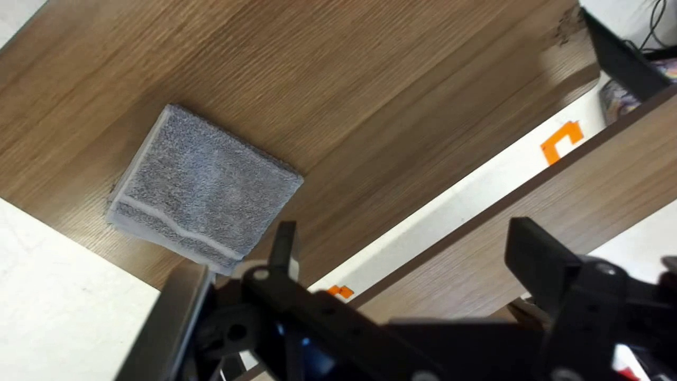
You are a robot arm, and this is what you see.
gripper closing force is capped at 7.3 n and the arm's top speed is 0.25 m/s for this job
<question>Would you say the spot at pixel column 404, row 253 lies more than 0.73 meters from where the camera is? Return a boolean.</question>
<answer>true</answer>
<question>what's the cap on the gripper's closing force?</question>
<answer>the closing force is capped at 7.3 n.</answer>
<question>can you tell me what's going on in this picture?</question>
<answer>a black gripper is held above a wood-grain surface with a folded grey cloth on it, with a pale floor and another wooden surface nearby.</answer>
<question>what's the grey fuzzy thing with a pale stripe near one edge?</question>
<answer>a folded towel</answer>
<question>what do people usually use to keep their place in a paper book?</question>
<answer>a bookmark</answer>
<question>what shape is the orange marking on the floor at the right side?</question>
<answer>it's bent at a corner, like an angular bracket.</answer>
